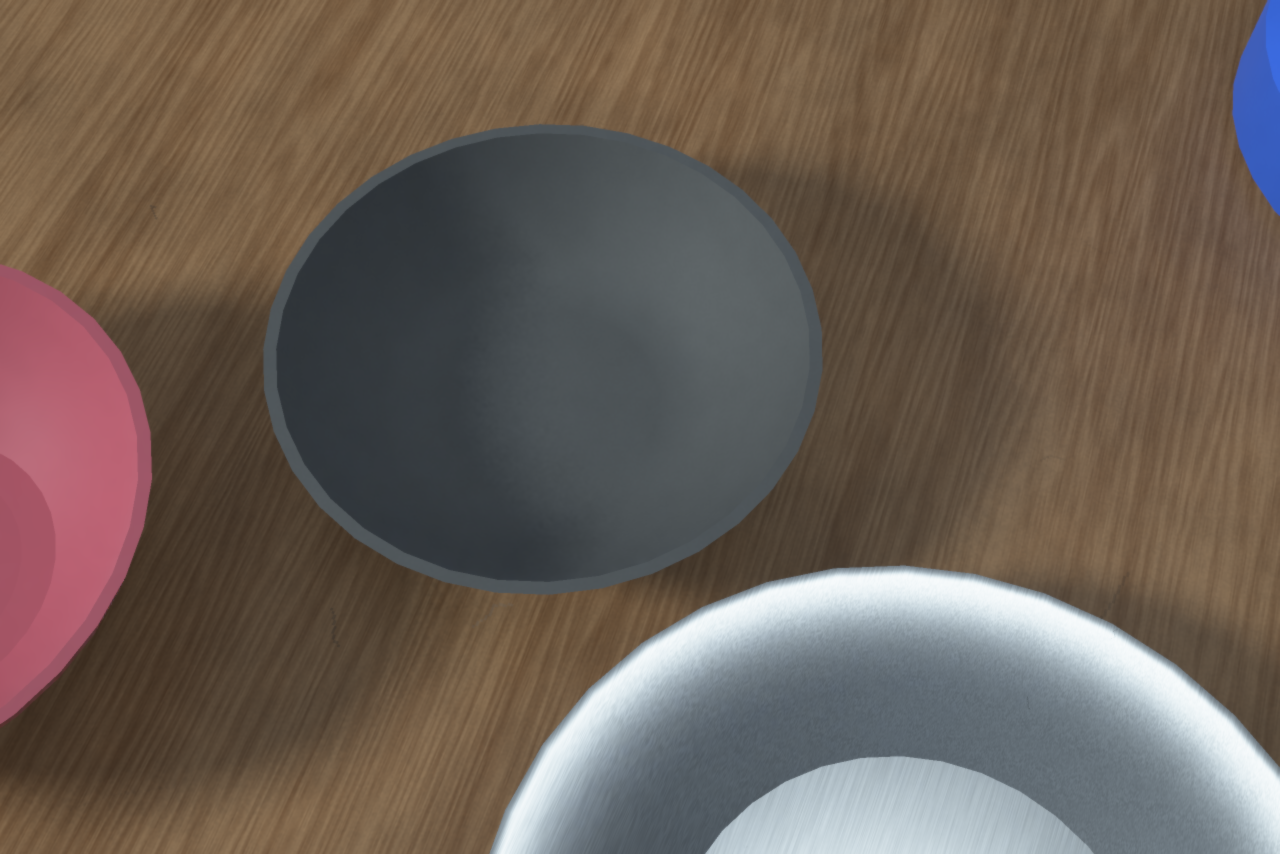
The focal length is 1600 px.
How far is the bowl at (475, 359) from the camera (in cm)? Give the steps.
Actual span ≈ 12.9 cm
Edges: (263, 359), (821, 359)
Apparent span = 821 − 263 = 558 px
Depth = focal length × actual span / apparent span = 1600 × 12.9 / 558 = 37.0 cm
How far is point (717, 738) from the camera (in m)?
0.349
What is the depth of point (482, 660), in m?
0.369
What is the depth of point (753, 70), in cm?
46.0
